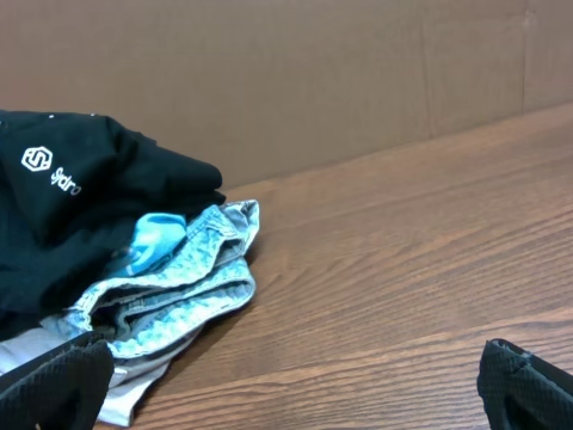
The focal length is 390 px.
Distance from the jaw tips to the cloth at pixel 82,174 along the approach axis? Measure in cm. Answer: 22.0 cm
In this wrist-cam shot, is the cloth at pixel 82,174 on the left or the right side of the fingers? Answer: left
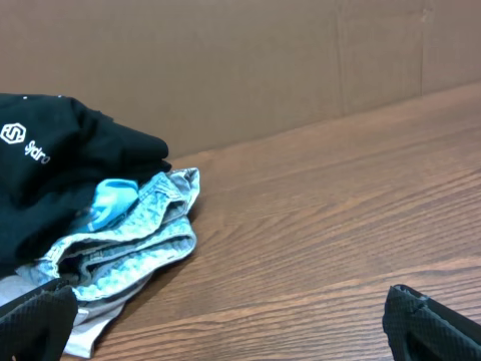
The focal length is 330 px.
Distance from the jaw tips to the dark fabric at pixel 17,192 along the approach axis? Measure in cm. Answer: 19.6 cm
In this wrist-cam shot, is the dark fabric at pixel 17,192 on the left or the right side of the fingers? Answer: left
